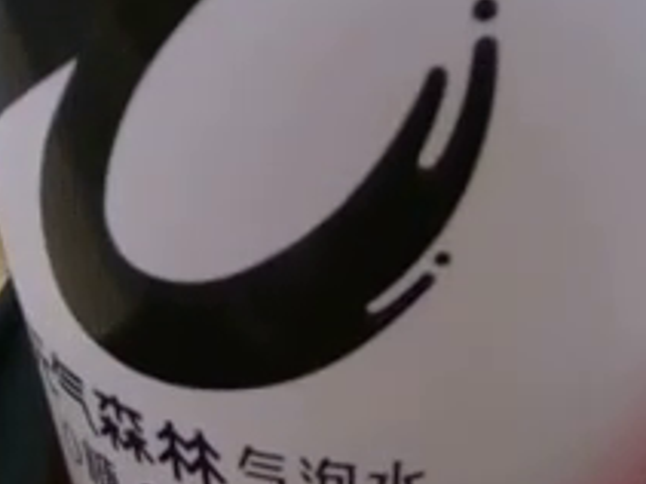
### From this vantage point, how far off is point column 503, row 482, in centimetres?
7.4 centimetres

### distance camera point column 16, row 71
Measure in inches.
2.4 inches

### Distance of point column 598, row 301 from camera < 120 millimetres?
yes

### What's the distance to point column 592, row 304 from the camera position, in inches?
2.6 inches

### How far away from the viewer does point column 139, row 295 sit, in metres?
0.067 metres

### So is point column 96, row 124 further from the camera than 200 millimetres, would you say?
no

